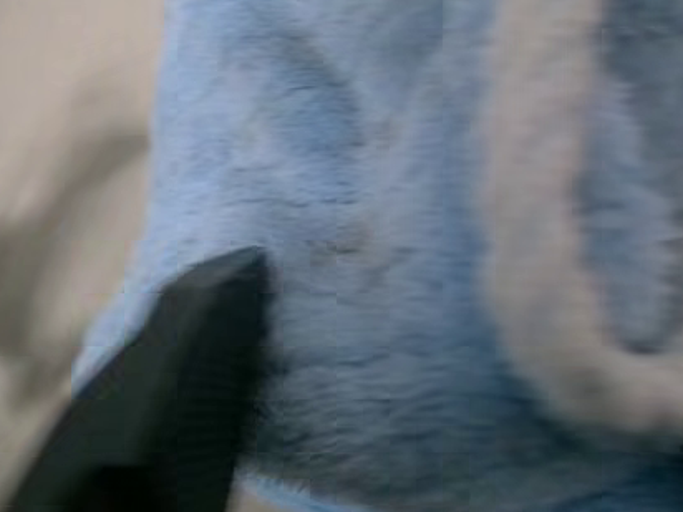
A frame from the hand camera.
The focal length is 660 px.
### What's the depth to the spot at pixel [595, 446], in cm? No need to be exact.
7 centimeters

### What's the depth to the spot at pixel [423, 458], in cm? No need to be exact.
8 centimeters

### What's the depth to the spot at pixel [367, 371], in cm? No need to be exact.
8 centimeters

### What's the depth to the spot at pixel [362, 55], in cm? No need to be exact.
10 centimeters

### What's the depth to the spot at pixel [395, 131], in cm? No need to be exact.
9 centimeters

